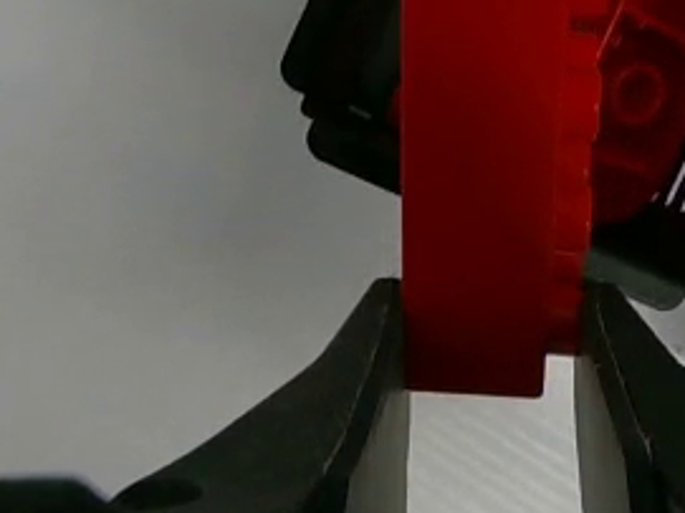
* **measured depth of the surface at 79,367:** 28cm
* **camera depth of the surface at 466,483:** 28cm
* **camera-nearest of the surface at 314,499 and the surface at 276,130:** The surface at 314,499
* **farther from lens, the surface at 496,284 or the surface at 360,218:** The surface at 360,218
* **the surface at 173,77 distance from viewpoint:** 27cm
